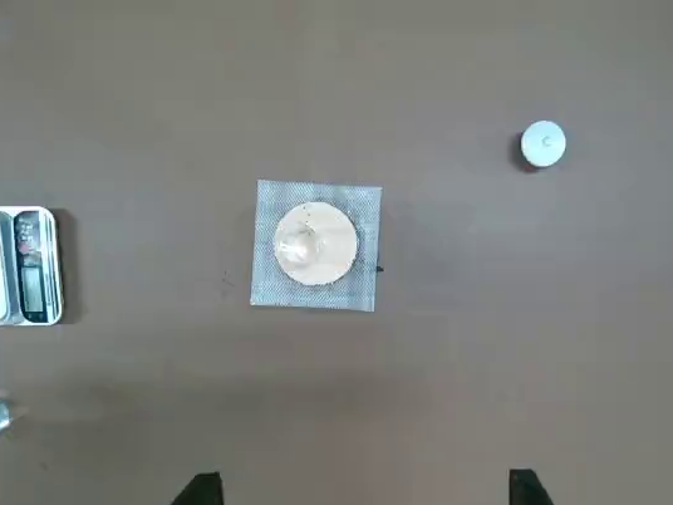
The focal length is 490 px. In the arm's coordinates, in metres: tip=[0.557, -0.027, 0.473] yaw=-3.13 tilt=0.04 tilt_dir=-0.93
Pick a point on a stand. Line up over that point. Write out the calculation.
Stand: pixel (314, 245)
Going straight down, the gripper lands at: (401, 316)
Offset right in the picture ≈ -0.083 m
Offset up in the picture ≈ 0.086 m
Picture right, in the arm's axes = (cos(yaw), sin(yaw)) = (cos(-3.13), sin(-3.13)) = (-1.000, -0.012)
Picture up, in the arm's axes = (-sin(yaw), cos(yaw)) = (0.012, -1.000)
Move = offset right * picture right + offset up * picture up = -0.083 * (-1.000, -0.012) + 0.086 * (0.012, -1.000) = (0.084, -0.085) m
New position = tip + move = (0.557, -0.027) + (0.084, -0.085) = (0.641, -0.112) m
Distance to move = sqrt(0.084^2 + (-0.085)^2) = 0.120 m
Lined up to begin with (within 0.02 m)? 0.120 >= 0.02, so no
